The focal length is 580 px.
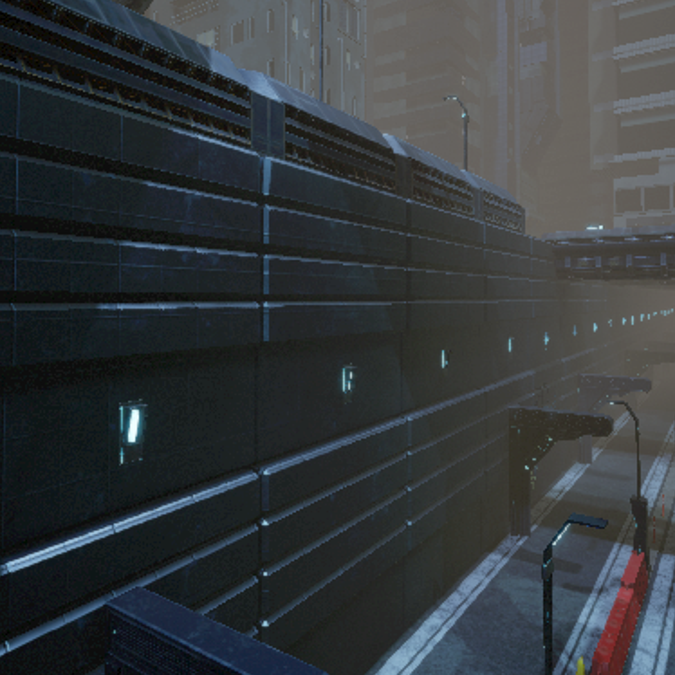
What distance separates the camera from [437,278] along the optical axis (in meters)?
17.4

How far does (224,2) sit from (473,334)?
27902mm

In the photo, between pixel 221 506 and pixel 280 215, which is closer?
pixel 221 506

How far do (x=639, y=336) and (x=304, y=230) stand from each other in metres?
53.1

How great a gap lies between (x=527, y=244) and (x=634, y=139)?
156 ft

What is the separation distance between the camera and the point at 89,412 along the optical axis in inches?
322

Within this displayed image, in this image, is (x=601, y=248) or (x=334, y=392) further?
(x=601, y=248)

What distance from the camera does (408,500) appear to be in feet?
53.6

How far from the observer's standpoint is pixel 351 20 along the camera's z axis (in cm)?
3862

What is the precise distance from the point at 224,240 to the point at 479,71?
61.4 m

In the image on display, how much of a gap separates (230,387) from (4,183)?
5.13 m

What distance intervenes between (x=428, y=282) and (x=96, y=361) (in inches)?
427

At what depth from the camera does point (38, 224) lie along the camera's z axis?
7.27m

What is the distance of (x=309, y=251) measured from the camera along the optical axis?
12.1 meters

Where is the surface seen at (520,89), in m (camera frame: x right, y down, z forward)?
(20.45, -27.89, 62.92)

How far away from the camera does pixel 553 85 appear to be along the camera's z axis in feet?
211

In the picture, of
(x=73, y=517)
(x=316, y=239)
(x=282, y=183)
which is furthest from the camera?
(x=316, y=239)

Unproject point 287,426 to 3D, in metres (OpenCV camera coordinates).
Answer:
(-1.03, 1.77, 11.99)

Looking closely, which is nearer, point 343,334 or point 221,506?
point 221,506

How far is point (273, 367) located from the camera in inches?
454

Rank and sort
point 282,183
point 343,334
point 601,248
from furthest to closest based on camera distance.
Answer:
point 601,248
point 343,334
point 282,183

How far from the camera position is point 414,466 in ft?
53.9

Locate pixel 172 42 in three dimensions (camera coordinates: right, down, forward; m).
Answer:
(-2.92, -5.22, 9.63)
